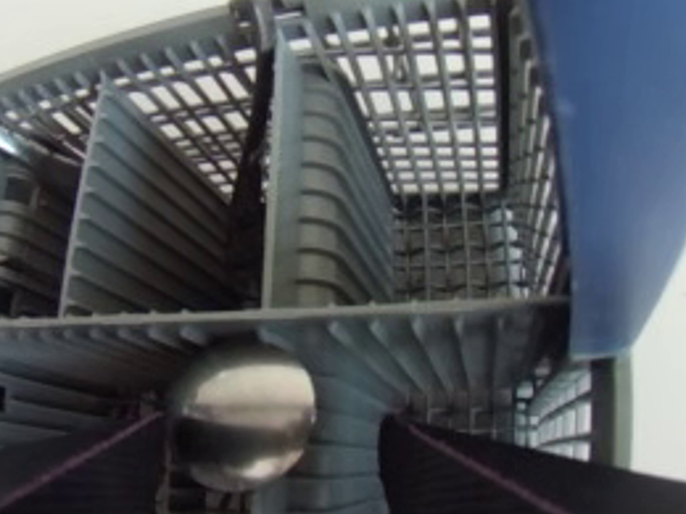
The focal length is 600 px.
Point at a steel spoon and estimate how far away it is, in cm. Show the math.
Pixel: (244, 409)
Edge pixels: (229, 349), (260, 483)
Size in the image = √((260 − 229)² + (483 − 349)²) = 138 px
Actual size ≈ 2.5 cm
Depth = focal length × actual size ÷ size in the image = 600 × 2.5 ÷ 138 = 10.9 cm
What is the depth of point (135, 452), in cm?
9.9
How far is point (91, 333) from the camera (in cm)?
12.1
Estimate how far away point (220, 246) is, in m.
0.193
